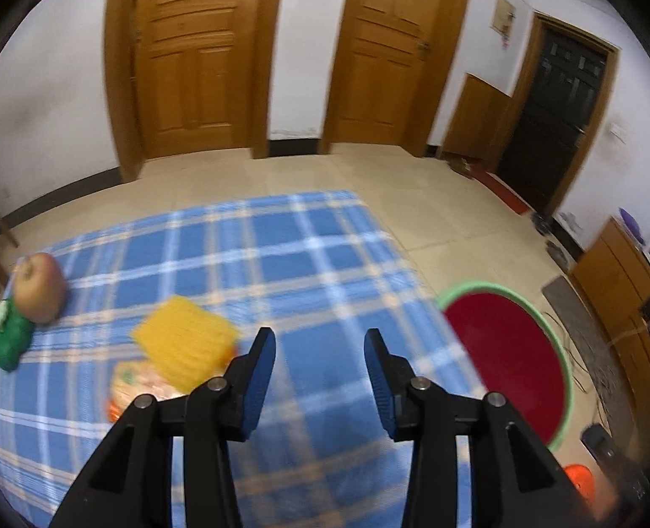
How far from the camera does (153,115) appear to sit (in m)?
1.232

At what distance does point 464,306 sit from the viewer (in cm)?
30.4

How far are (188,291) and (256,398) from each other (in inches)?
6.39

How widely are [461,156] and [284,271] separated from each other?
2601mm

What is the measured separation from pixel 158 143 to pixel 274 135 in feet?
2.769

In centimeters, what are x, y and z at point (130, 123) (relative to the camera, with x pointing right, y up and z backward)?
(-121.4, 89.0, -109.6)

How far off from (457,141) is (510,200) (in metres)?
0.735

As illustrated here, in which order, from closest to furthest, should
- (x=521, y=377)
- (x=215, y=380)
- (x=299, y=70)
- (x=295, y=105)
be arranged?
(x=215, y=380)
(x=521, y=377)
(x=299, y=70)
(x=295, y=105)

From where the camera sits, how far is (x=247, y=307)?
0.208 m

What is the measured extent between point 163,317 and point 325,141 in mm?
1728

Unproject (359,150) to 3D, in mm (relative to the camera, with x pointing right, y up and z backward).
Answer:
(269, 873, -1861)

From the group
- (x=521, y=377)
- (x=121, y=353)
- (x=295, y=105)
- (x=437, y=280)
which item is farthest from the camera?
(x=295, y=105)

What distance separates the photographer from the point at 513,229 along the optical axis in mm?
1513

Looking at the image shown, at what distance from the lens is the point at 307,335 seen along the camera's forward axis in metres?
0.200

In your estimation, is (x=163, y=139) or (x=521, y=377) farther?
(x=163, y=139)

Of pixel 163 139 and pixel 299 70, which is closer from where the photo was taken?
pixel 299 70

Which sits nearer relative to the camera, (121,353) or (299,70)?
(121,353)

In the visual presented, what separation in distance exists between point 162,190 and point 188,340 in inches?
56.63

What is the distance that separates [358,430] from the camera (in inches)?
6.01

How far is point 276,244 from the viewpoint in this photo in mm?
264

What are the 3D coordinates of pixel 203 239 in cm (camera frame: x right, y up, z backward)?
(-12.9, 2.7, -25.5)

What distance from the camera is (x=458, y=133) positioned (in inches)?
76.00

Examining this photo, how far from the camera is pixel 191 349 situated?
14.2 centimetres
